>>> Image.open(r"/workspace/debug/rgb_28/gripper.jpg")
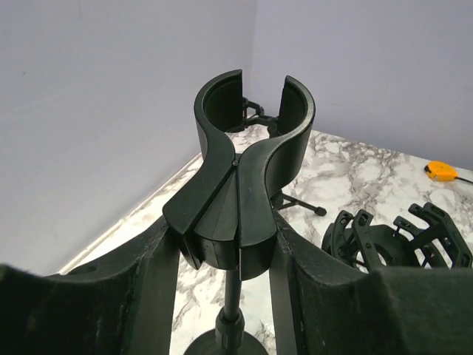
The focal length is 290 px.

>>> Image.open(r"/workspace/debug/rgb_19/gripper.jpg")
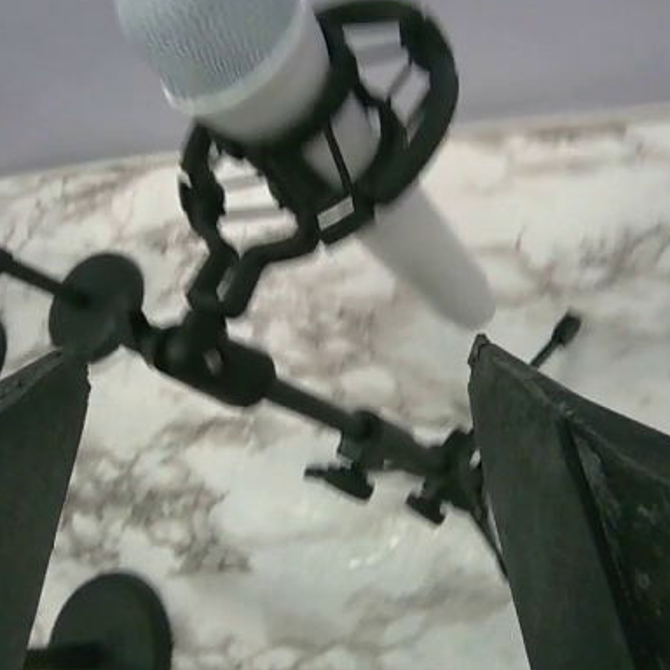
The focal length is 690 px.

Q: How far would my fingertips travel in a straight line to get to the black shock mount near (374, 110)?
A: roughly 4.4 inches
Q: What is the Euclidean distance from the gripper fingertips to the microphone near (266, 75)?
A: roughly 3.1 inches
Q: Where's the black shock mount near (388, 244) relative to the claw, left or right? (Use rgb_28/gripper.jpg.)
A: right
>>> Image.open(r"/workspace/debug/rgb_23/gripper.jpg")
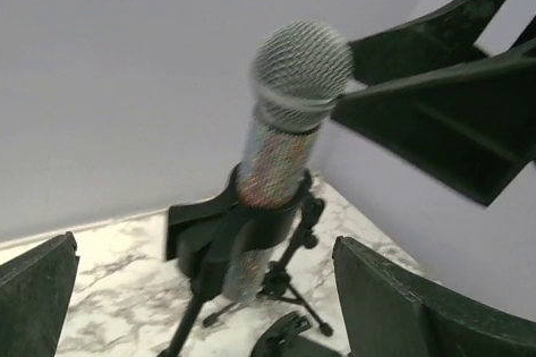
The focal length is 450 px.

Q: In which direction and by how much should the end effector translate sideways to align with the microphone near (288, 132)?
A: 1.6 inches to the right
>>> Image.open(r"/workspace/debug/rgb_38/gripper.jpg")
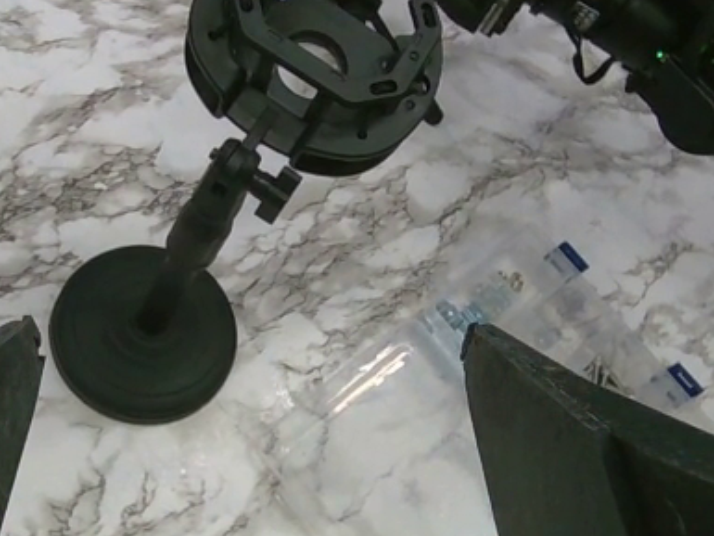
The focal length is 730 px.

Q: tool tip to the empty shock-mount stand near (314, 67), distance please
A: roughly 6.0 inches
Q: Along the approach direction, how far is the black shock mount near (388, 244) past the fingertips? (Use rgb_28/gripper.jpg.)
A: roughly 1.5 inches
